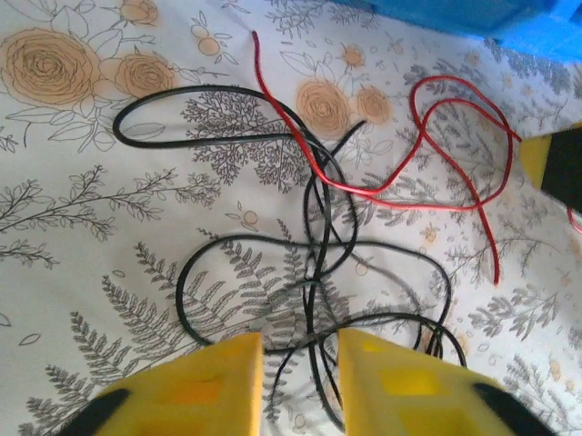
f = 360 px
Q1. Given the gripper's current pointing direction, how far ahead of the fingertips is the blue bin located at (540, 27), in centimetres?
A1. 26.3 cm

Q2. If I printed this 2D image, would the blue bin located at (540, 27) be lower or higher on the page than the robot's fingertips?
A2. Higher

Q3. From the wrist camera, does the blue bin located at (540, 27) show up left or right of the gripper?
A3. Right

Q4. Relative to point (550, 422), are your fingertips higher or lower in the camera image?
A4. Higher

